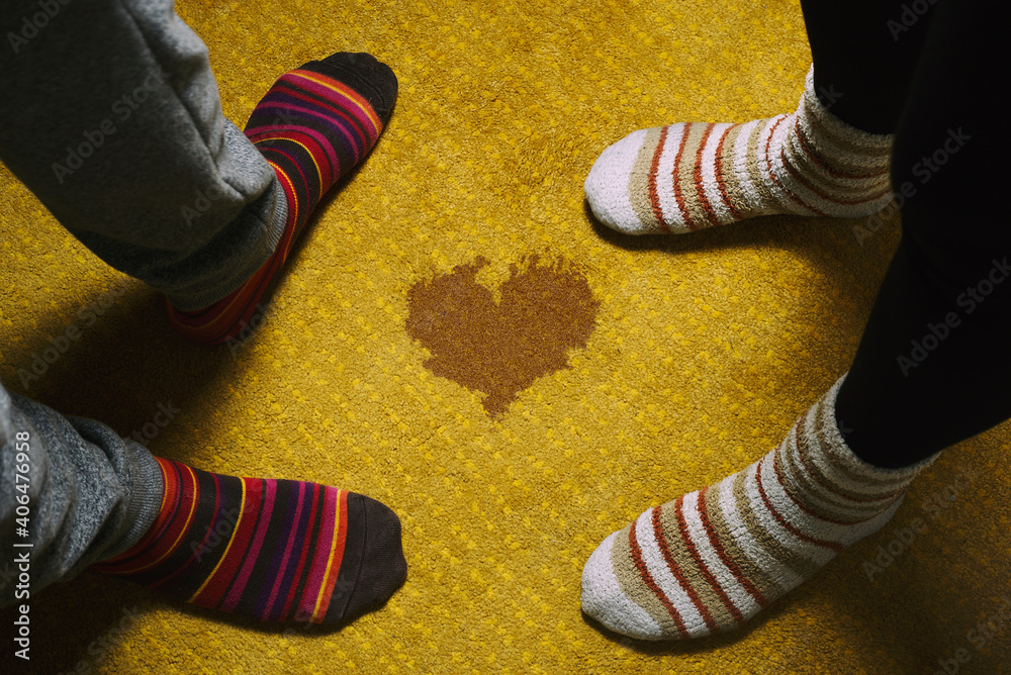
The range from the camera to the black and pink striped sock at [267, 549] is 23.5 inches.
A gripper closing on the black and pink striped sock at [267, 549] needs an opening of about 3.6 inches.
From the viewpoint of this photo, the fuzzy white sock at [742, 172] is 24.1 inches away.
